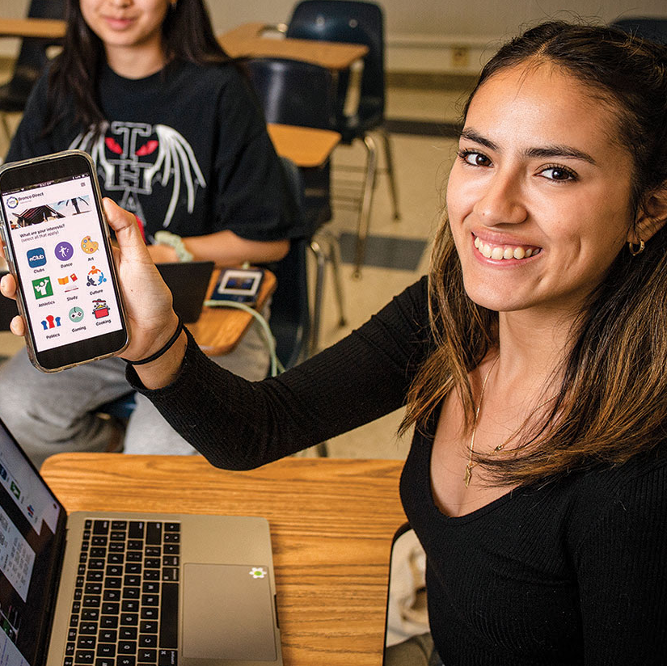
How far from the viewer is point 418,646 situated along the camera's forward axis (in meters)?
1.21

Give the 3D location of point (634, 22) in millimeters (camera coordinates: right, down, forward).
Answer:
(1348, -1393, 4051)

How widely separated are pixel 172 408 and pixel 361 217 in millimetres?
2803

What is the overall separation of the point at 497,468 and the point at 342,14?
11.8 feet

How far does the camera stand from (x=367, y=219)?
3683mm

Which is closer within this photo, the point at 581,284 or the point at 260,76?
the point at 581,284

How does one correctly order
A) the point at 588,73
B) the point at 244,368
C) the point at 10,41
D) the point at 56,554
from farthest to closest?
the point at 10,41
the point at 244,368
the point at 56,554
the point at 588,73

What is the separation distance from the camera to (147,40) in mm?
2000

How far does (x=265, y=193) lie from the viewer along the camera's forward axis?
198cm

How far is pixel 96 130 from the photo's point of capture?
1.99 meters

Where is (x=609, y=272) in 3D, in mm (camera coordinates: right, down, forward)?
(286, -63, 951)

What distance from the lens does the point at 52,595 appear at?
1009 mm

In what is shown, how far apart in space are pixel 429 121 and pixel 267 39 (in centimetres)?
200

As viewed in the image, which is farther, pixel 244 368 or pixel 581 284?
pixel 244 368

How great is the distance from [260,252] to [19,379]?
0.56 meters

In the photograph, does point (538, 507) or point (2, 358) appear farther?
point (2, 358)

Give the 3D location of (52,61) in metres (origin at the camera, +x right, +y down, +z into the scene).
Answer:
(-0.64, -0.62, 2.06)

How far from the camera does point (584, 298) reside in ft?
3.17

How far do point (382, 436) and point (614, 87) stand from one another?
1865 millimetres

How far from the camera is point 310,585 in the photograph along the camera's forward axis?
1.08m

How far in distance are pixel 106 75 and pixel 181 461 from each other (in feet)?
3.65

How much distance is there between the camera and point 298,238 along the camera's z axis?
204 cm

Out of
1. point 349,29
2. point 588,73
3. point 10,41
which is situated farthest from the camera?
point 10,41
